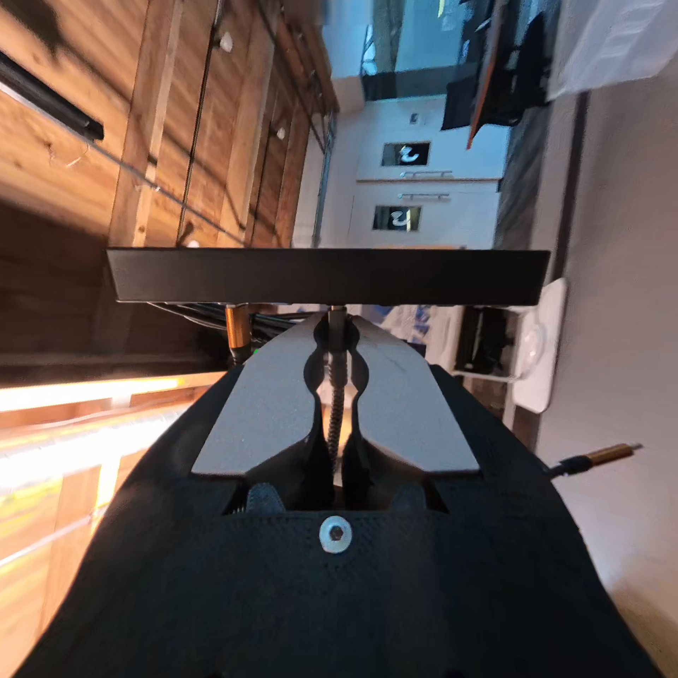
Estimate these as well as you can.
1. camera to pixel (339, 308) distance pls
Roughly 0.12 metres.
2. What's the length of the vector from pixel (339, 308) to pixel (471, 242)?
Just about 5.19 metres.
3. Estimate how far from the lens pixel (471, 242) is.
4.58 metres.
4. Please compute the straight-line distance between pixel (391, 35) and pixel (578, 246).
roughly 6.14 metres
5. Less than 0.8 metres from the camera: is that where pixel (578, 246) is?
Yes.
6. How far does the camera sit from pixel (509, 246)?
That's 3.55 metres.
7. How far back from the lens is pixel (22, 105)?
Around 1.76 metres.
